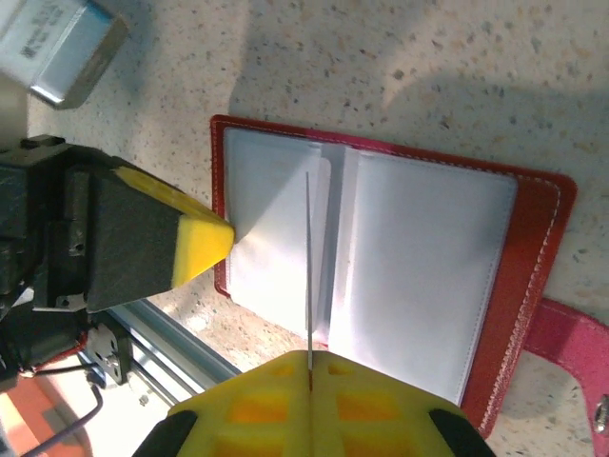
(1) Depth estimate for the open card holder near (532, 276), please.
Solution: 11.4 cm.
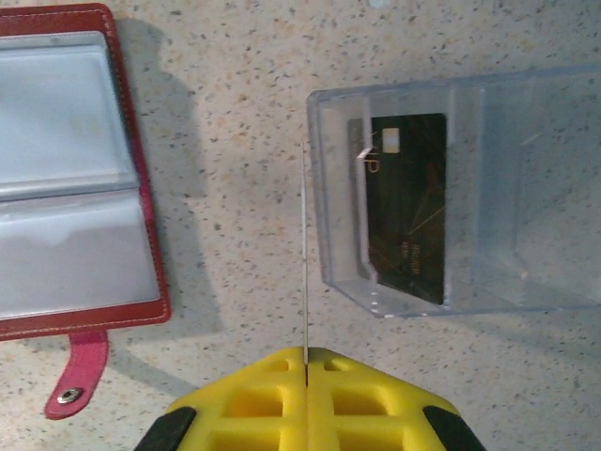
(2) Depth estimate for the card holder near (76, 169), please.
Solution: 17.3 cm.
